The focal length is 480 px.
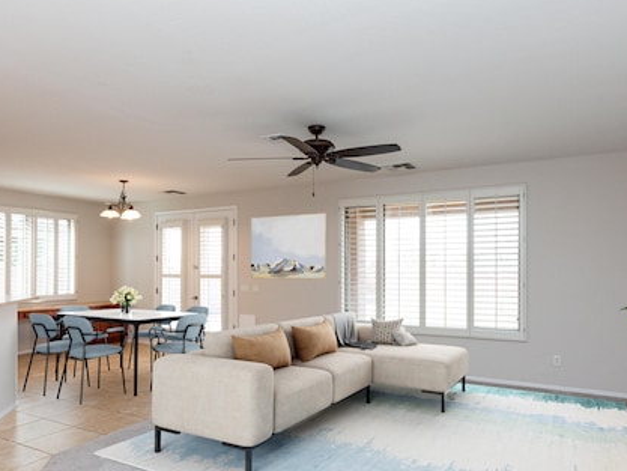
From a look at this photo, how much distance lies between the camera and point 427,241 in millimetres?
6283

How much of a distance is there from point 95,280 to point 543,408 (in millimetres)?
7821

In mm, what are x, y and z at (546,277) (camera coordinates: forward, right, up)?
(5538, 2716, -496)

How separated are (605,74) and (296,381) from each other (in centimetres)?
307

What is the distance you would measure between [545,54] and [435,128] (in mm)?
1525

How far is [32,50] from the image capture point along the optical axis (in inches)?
115

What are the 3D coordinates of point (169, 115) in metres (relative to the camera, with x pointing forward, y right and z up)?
(4.11, -1.19, 0.99)

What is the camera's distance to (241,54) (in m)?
2.98

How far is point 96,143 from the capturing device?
4.98m

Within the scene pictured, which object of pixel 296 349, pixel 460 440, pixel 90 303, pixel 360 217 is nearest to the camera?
pixel 460 440

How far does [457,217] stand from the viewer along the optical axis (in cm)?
610

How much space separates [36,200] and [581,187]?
805 centimetres

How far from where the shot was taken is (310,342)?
15.1ft

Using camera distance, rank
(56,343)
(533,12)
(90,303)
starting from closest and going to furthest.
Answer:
1. (533,12)
2. (56,343)
3. (90,303)

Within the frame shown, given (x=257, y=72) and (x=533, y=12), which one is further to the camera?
(x=257, y=72)

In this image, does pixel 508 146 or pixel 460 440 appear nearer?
pixel 460 440

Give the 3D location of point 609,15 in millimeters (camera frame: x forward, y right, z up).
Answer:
(2495, 1513, 1115)

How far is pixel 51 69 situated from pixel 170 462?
9.06ft

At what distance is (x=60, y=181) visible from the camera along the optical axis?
22.8 feet

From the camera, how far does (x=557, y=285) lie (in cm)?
548

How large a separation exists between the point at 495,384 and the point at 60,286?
23.6 ft

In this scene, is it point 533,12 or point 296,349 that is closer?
point 533,12

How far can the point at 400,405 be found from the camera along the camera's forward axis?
4735mm
